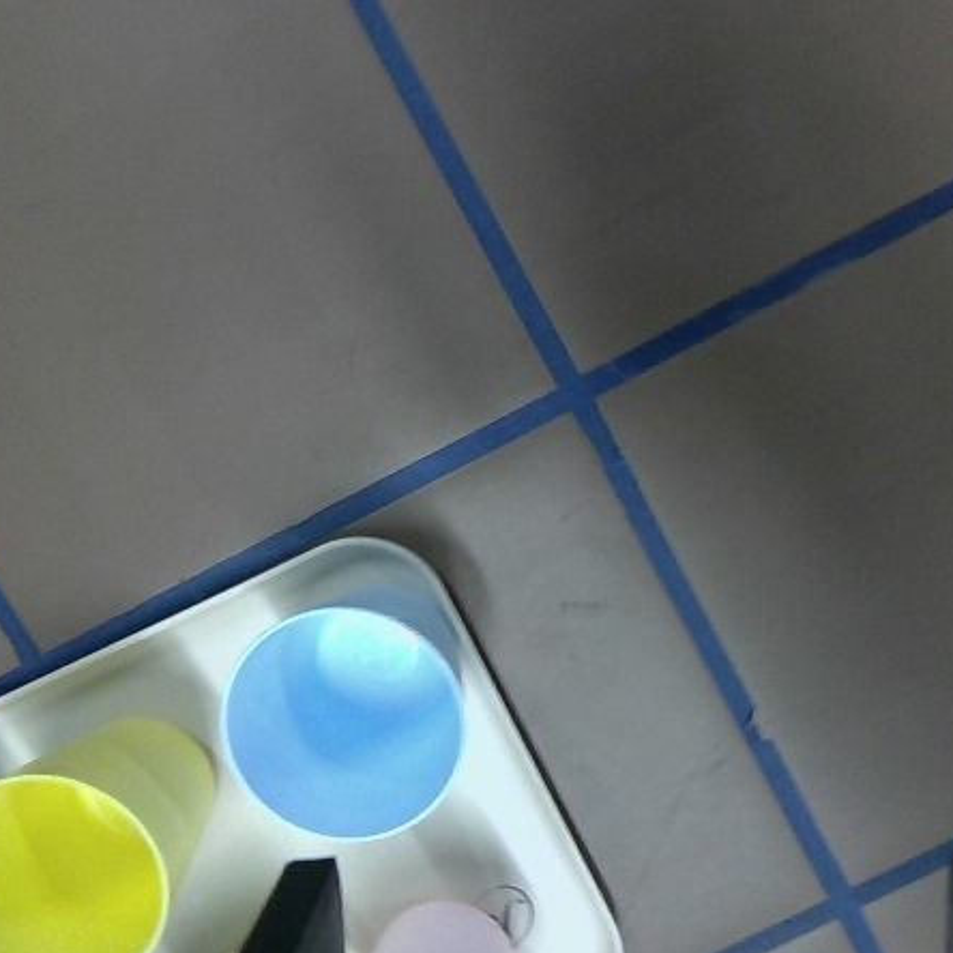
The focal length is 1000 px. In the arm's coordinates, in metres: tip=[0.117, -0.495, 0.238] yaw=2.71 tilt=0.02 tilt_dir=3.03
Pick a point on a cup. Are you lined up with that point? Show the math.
Cup: at (56, 868)
Spot straight below the gripper: (585, 600)
Error right in the picture ≈ -0.192 m
Error up in the picture ≈ -0.082 m
Picture right, in the arm's axes = (cos(yaw), sin(yaw)) = (cos(2.71), sin(2.71)) = (-0.908, 0.418)
Picture up, in the arm's axes = (-sin(yaw), cos(yaw)) = (-0.418, -0.908)
Move = error right × picture right + error up × picture up = -0.192 × (-0.908, 0.418) + (-0.082) × (-0.418, -0.908) = (0.209, -0.006) m
New position = tip + move = (0.117, -0.495) + (0.209, -0.006) = (0.326, -0.501) m
Distance to move = √(0.209² + (-0.006)²) = 0.209 m
Lined up (within 0.02 m)? 0.209 ≥ 0.02, so no
